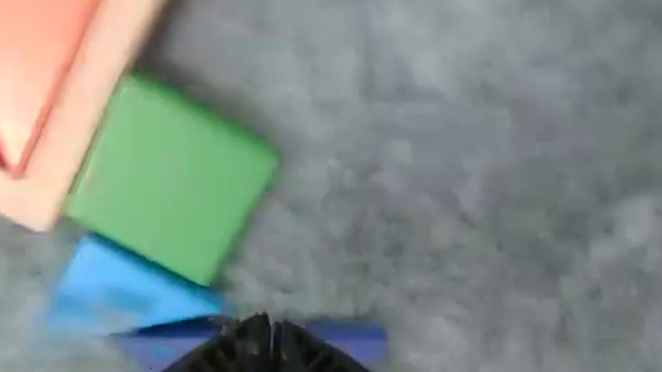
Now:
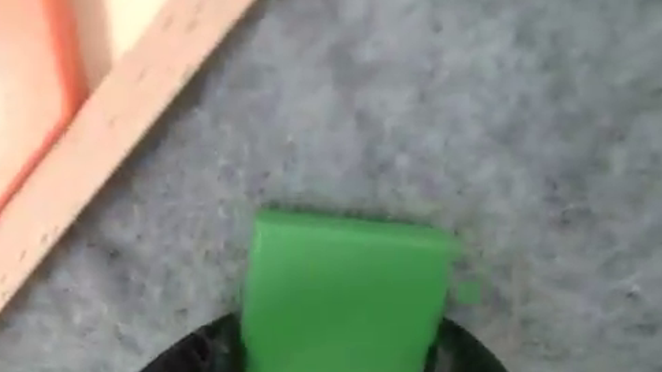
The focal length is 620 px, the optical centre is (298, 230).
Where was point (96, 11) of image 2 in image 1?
out of view
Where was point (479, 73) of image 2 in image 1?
out of view
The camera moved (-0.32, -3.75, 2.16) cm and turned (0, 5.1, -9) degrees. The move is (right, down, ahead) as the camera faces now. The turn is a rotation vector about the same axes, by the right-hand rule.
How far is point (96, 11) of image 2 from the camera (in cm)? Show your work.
In image 1: out of view, so can't triangulate
Estimated depth ≈ 9.5 cm
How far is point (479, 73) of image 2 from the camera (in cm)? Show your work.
In image 1: out of view, so can't triangulate
Estimated depth ≈ 10.4 cm
